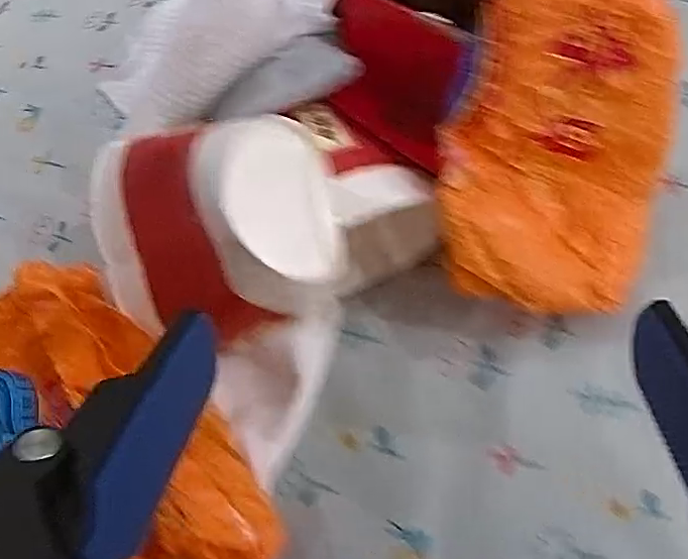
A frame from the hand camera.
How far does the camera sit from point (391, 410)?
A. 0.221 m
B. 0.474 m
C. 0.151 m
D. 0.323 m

A

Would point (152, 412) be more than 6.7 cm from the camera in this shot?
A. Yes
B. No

A

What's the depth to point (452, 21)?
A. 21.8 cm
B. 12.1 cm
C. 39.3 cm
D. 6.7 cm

A

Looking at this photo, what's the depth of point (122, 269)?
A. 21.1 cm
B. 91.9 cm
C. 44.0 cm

A

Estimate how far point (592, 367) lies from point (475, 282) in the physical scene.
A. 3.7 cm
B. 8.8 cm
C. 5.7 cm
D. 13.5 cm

C

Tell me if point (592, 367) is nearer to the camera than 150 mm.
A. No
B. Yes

A

